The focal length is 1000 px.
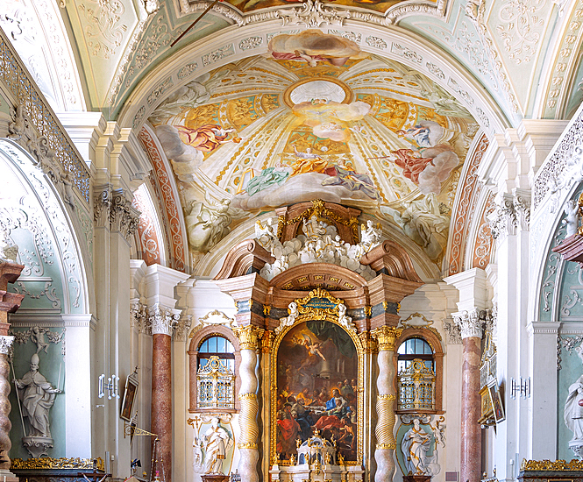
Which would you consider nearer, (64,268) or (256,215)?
(64,268)

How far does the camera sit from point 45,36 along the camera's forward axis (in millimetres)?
16996

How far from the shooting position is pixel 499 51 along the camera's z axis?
58.3 feet

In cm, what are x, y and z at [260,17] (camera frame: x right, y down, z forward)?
(-60, -437, 1945)

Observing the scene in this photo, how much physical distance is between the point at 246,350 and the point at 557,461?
10.7m

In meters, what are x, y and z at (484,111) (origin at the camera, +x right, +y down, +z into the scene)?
(3.69, -2.47, 18.96)

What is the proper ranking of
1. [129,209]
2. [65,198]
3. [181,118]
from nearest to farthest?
[65,198]
[129,209]
[181,118]

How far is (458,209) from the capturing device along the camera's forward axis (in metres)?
25.7

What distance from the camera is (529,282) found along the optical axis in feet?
58.6

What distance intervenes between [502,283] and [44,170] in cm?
871

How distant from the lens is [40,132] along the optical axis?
1504 cm

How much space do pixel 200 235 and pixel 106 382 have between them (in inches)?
384

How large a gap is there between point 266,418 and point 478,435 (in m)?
5.28

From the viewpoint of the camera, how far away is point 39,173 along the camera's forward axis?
48.8 feet

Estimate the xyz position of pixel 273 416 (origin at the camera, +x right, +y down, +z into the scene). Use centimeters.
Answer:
(-46, 445, 2552)

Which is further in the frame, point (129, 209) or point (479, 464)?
point (479, 464)

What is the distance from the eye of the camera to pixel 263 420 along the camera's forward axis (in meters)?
25.5

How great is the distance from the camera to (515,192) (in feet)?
60.3

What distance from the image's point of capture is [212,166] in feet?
83.4

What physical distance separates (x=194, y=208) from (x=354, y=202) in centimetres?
437

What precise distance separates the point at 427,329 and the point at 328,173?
490 centimetres

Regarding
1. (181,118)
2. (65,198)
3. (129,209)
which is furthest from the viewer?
(181,118)

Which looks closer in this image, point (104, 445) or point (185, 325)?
point (104, 445)
